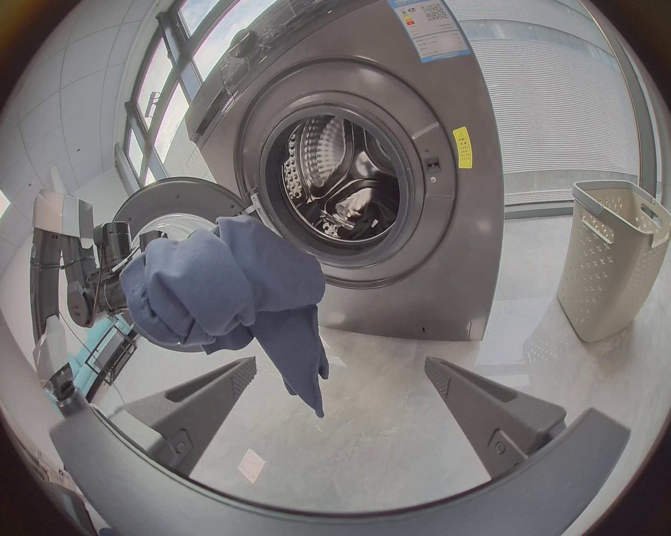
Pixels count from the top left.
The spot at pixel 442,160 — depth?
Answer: around 0.206 meters
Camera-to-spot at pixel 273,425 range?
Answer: around 0.426 meters
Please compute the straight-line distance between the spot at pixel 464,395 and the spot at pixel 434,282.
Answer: around 0.309 meters
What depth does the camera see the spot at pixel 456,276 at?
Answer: around 0.306 meters
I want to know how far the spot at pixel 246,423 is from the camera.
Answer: around 0.448 meters
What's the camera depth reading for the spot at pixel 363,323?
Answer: around 0.541 meters
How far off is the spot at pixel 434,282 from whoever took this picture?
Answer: around 0.336 meters
